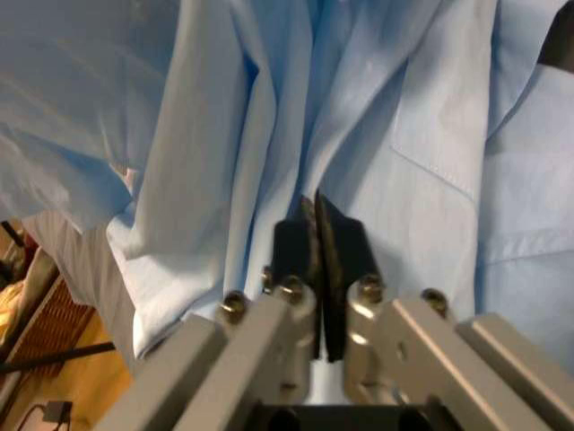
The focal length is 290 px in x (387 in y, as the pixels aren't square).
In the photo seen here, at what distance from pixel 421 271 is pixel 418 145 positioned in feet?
0.157

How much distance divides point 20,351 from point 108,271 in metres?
1.171

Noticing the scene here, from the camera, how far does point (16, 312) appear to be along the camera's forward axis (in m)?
1.150

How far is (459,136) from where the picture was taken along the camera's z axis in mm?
141

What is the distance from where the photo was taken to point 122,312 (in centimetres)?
35.0

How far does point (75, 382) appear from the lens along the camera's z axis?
1222mm

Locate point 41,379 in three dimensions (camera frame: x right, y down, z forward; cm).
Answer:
(-113.6, 57.2, 134.3)

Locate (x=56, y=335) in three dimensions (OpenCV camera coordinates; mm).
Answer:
(-996, 390, 1252)

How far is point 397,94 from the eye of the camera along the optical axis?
0.511 ft

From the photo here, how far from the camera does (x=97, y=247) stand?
429 millimetres

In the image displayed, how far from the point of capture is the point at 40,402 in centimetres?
128.7

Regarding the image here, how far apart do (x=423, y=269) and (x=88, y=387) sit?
4.719 feet

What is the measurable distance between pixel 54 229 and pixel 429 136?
0.689 m

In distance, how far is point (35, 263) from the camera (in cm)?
118.3

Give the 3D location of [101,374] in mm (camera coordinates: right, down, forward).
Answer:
(-733, 476, 1152)

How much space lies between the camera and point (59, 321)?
124.3 cm
